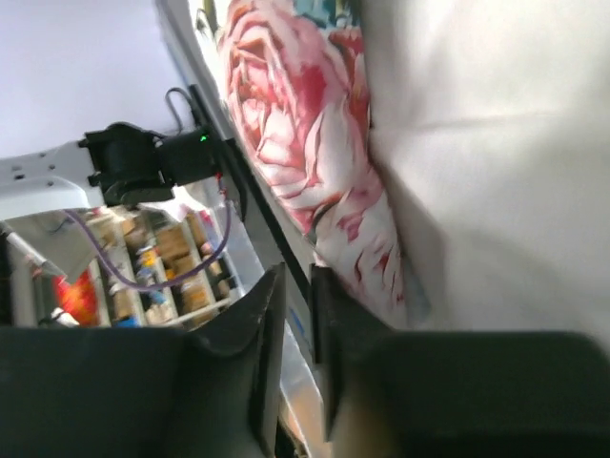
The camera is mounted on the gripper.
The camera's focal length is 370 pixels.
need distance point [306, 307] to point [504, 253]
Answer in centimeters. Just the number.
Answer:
25.4
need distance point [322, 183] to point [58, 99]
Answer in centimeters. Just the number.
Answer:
72.3
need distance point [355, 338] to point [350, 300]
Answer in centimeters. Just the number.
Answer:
2.8
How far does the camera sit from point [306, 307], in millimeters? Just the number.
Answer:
340
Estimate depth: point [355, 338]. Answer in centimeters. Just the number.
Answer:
7.5
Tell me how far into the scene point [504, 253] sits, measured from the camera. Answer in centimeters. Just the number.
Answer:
10.1
